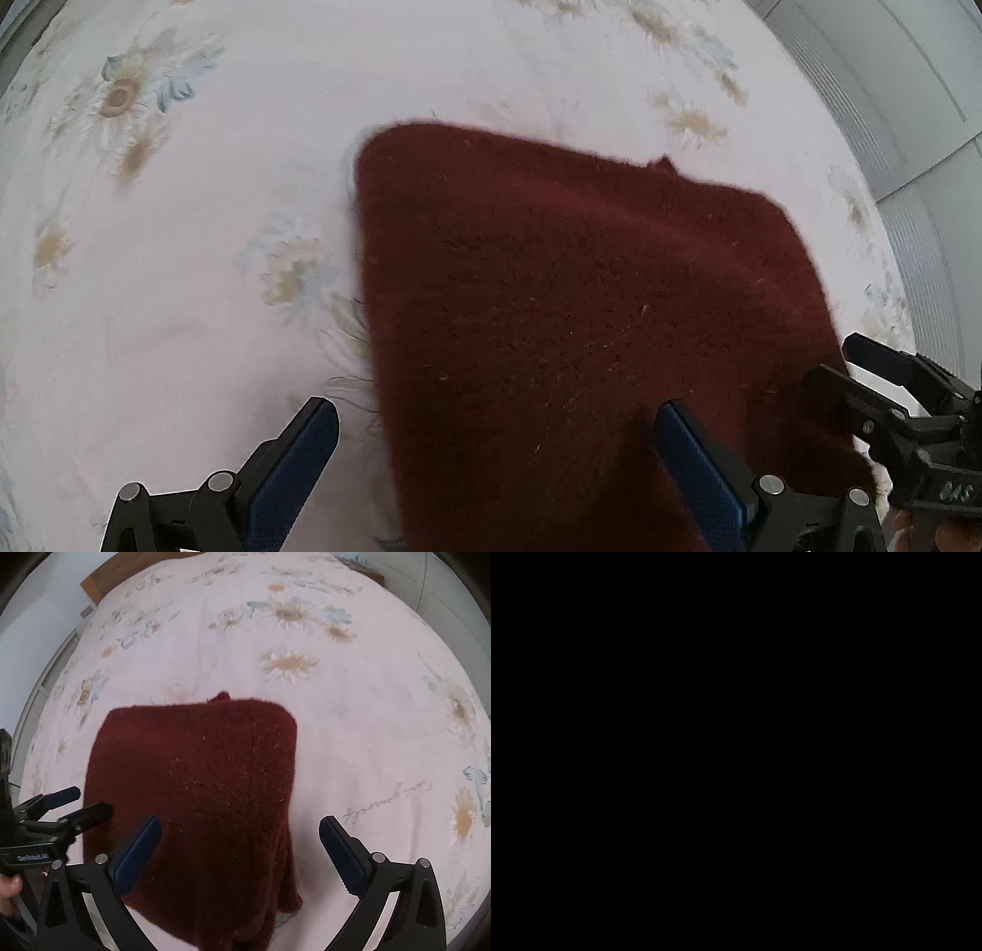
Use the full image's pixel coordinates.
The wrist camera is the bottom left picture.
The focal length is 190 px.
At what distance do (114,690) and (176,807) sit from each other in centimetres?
35.1

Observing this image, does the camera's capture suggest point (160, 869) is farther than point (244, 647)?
No

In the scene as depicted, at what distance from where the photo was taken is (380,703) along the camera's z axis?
190mm

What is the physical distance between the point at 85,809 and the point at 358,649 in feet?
1.341

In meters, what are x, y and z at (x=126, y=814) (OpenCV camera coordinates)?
(-0.108, 0.049, 0.148)

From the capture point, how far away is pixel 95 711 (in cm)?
32.4

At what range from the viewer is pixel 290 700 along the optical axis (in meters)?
0.220

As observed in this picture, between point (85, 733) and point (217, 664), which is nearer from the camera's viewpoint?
point (217, 664)

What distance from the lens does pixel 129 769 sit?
163mm

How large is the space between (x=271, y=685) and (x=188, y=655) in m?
0.179

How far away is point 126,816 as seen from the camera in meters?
0.148

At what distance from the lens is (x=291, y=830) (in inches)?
7.02

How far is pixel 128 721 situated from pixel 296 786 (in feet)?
0.675

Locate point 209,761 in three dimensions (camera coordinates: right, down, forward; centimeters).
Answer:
(-2.6, -0.1, 14.9)

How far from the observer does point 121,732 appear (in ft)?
0.616

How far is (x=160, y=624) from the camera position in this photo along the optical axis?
1.287 feet

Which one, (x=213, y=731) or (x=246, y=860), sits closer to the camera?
(x=246, y=860)
